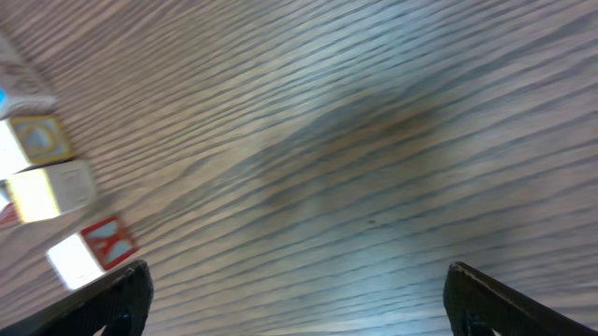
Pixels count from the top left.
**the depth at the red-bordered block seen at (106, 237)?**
about 19.2 centimetres

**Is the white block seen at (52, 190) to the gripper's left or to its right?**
left

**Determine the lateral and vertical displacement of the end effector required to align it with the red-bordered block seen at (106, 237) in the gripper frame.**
12.1 centimetres to the left, 5.0 centimetres down

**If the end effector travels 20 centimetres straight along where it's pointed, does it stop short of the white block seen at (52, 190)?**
no

